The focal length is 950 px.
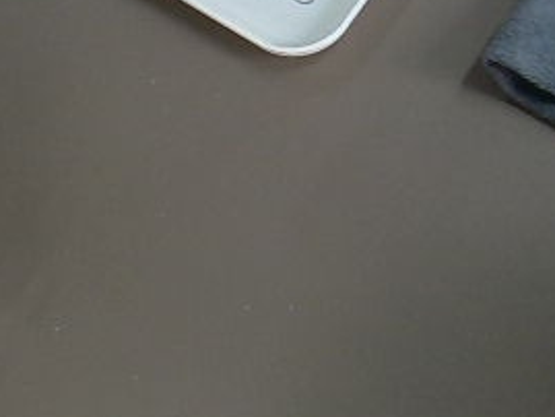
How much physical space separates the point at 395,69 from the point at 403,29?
0.023m

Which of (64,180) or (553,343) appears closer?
(553,343)

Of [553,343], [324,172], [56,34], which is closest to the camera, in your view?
[553,343]

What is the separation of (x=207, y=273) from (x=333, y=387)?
0.089 metres

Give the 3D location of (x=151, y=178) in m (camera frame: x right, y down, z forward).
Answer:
(-0.069, -0.017, 0.523)

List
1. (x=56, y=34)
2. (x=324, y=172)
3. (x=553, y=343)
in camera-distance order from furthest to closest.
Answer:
(x=56, y=34)
(x=324, y=172)
(x=553, y=343)

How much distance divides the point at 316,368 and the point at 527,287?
11.0cm

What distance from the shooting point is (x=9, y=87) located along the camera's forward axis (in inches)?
21.86

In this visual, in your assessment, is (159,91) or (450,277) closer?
(450,277)

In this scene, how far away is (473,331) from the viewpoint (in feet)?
1.544

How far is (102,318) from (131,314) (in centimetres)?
1.6

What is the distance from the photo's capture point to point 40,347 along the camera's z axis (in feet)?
1.662

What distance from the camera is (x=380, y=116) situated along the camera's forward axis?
510mm

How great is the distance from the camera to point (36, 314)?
0.512m

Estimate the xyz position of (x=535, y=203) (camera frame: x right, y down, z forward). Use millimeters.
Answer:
(128, -3, 483)

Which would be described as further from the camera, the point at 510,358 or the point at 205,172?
the point at 205,172

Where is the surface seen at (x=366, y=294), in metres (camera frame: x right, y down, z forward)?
(0.045, 0.043, 0.485)

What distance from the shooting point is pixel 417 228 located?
0.490 metres

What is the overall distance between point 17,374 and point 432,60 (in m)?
0.278

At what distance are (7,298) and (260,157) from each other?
0.524 feet

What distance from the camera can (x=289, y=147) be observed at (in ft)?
1.685

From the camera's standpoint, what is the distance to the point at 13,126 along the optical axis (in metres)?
0.547

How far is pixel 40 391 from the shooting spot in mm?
500
